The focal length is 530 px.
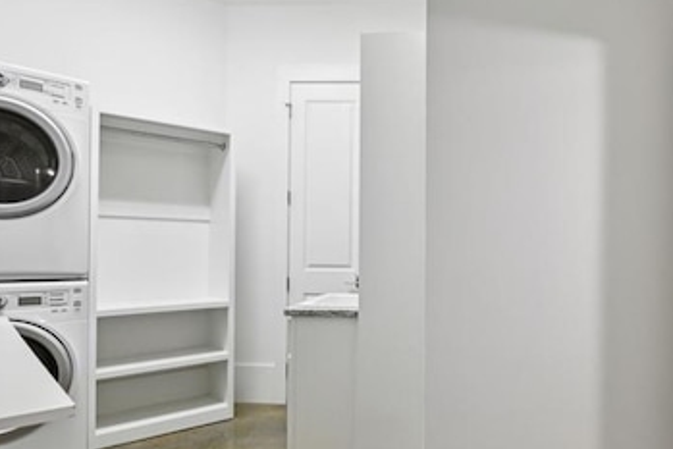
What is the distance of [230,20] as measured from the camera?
3.87 metres

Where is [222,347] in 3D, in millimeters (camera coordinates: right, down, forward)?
(-689, 789, 3457)

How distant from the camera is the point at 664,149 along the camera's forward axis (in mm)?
1398

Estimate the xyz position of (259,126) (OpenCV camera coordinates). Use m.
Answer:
(-0.50, -0.67, 3.82)

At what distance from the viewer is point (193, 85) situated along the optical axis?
147 inches

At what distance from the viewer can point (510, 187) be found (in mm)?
1476

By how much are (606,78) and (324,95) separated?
7.86ft

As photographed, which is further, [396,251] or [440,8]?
[396,251]

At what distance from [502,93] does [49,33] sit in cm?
277

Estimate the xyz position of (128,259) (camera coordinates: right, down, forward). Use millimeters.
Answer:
(-1245, 224, 3471)

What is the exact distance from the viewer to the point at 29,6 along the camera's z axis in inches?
125

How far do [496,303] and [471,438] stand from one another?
397mm

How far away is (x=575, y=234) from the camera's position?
4.71 ft

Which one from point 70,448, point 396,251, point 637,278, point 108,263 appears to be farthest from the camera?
point 108,263

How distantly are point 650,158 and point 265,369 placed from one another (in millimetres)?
2936

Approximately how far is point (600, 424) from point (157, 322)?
2.80 metres

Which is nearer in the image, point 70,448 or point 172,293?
point 70,448

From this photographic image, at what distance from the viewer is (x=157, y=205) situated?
3.55 meters

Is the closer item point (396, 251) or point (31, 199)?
point (396, 251)

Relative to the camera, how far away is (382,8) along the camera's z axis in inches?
144

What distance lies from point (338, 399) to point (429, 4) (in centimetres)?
150

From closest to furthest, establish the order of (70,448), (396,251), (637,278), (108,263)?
1. (637,278)
2. (396,251)
3. (70,448)
4. (108,263)

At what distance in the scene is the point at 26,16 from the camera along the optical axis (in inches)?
125
